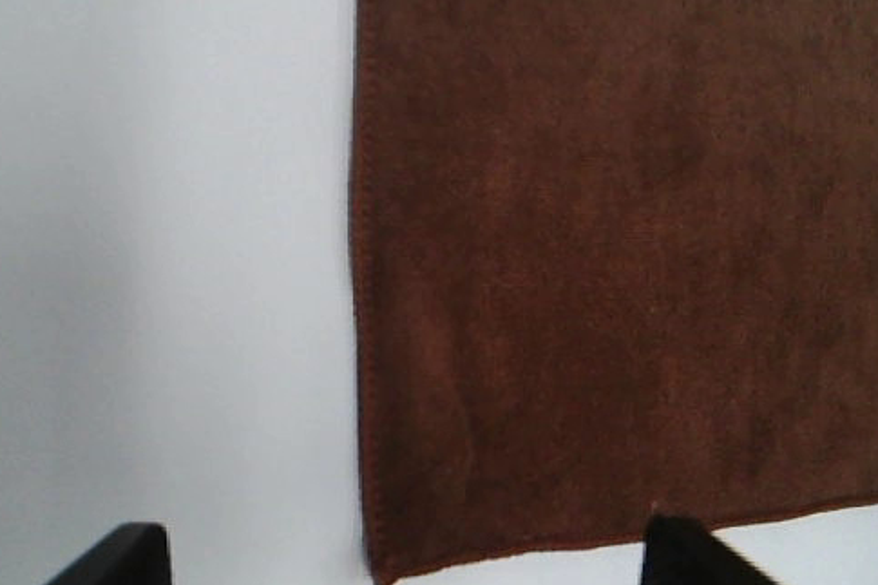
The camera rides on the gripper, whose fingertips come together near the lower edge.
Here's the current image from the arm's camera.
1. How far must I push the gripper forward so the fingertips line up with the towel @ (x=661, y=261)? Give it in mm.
137 mm ahead.
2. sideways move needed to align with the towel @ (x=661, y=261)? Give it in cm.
My estimate is 7.3 cm right.
